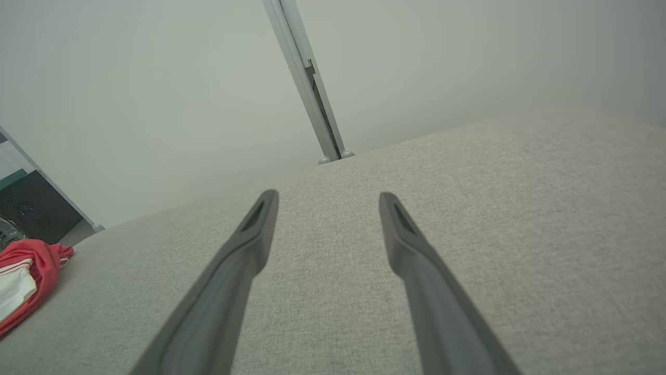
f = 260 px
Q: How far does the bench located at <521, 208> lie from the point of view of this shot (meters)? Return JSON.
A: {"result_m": 0.223}
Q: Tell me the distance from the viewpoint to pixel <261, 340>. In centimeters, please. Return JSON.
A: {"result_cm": 19.9}
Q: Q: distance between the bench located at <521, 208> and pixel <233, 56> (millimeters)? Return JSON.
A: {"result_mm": 660}
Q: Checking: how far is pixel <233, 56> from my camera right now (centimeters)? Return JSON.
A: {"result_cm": 61.9}
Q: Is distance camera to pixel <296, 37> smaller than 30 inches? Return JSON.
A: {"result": true}
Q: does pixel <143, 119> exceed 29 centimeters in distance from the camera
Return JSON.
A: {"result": true}
